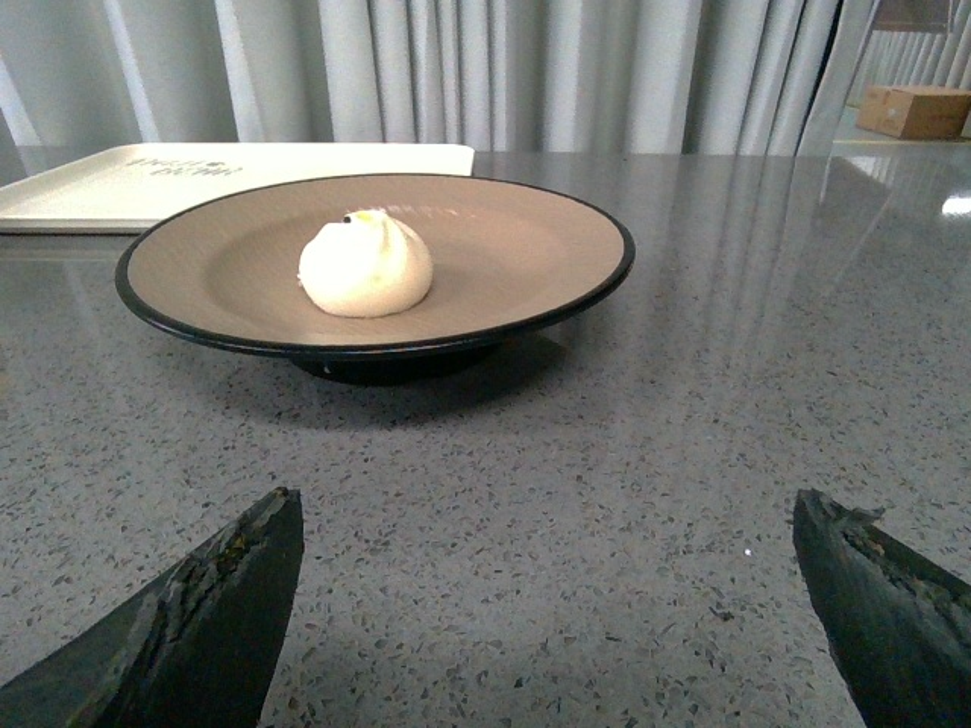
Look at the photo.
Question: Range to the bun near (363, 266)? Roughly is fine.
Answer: About 24 cm.

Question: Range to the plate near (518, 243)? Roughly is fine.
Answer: About 32 cm.

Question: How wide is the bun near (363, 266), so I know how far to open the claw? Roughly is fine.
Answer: About 6 cm.

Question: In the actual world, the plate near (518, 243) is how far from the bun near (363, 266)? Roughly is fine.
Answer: About 11 cm.

